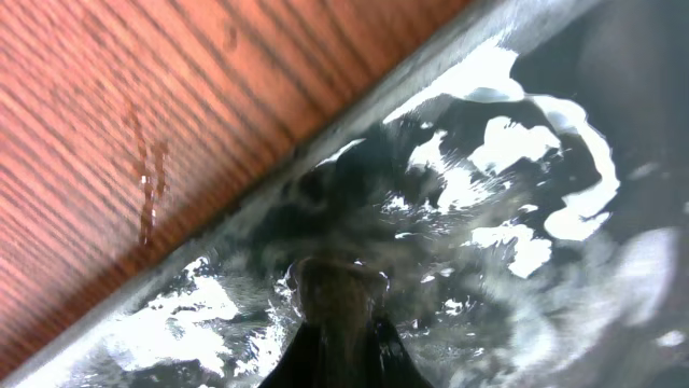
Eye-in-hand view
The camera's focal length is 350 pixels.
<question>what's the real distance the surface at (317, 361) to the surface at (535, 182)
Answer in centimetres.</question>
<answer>7.6 centimetres.</answer>
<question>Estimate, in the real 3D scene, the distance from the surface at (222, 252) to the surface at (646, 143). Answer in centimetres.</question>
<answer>12.3 centimetres.</answer>
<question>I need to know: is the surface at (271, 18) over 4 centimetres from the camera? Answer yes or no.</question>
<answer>Yes.</answer>
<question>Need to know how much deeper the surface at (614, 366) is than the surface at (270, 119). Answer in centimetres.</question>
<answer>3.6 centimetres.</answer>
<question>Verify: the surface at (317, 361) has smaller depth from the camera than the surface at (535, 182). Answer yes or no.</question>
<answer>Yes.</answer>
